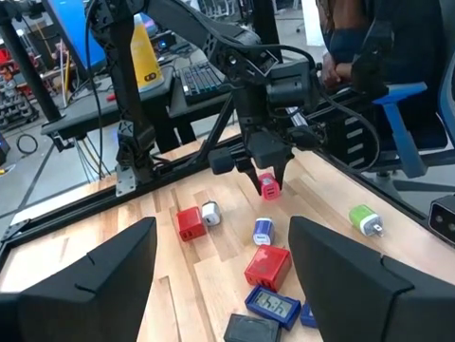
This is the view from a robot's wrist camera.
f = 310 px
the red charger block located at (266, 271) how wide 4.9 centimetres
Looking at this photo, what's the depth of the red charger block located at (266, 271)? 41.0 centimetres
